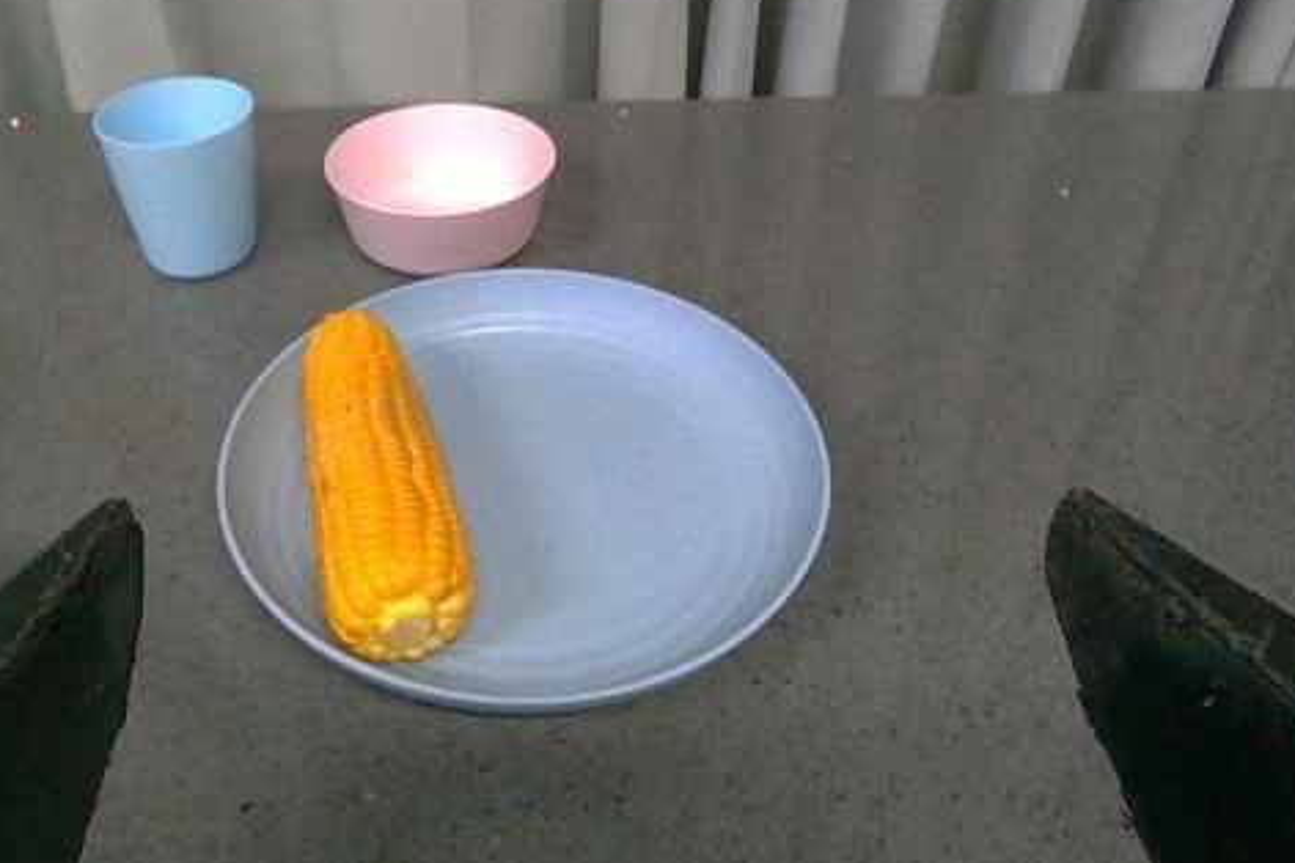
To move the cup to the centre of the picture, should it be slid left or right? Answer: Right.
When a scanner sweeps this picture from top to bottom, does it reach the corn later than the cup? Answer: Yes.
